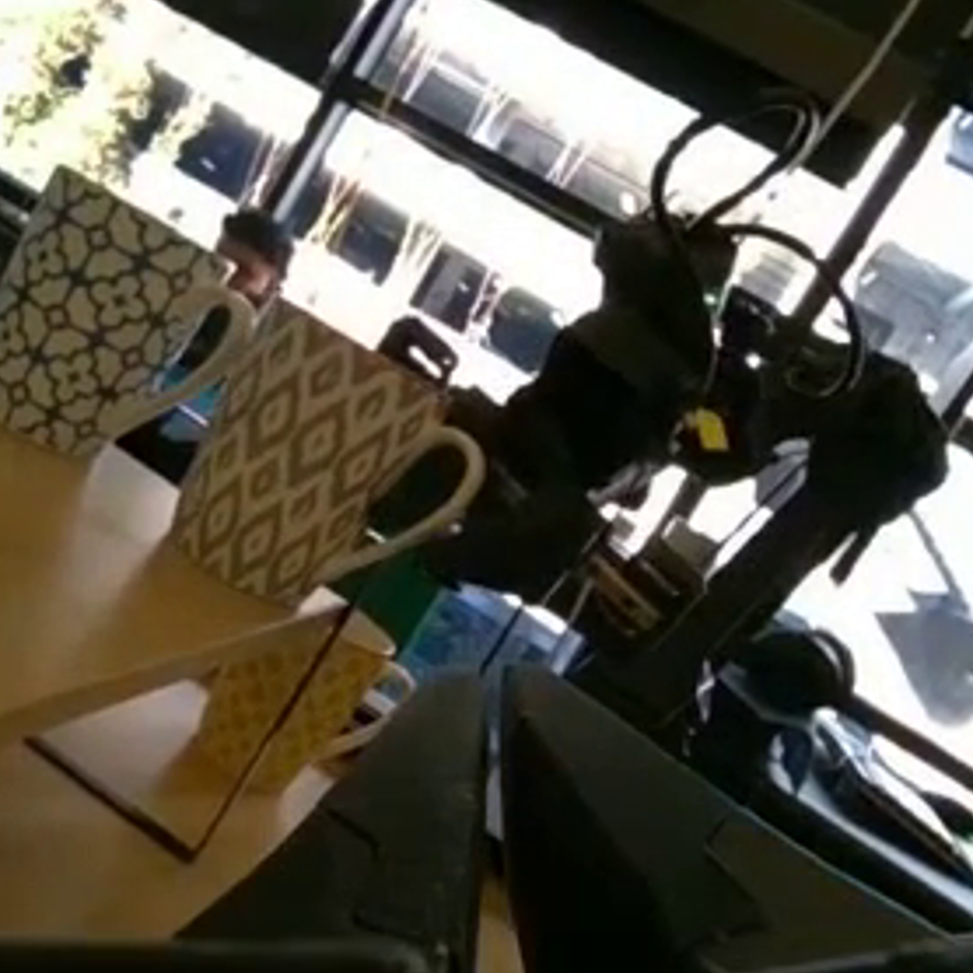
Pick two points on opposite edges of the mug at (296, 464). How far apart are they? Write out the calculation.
Actual span ≈ 9.8 cm
Edge pixels: (214, 416), (426, 540)
Apparent span = √((426 - 214)² + (540 - 416)²) = 246 px
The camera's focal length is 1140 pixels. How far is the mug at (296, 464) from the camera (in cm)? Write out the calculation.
Distance from the camera = focal length · actual span / apparent span = 1140 · 9.8 / 246 = 45.4 cm
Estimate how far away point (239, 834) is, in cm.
59.2
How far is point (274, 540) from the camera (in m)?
0.455
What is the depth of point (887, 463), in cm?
73.1
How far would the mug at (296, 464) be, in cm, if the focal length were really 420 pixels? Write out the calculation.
Distance from the camera = focal length · actual span / apparent span = 420 · 9.8 / 246 = 16.7 cm
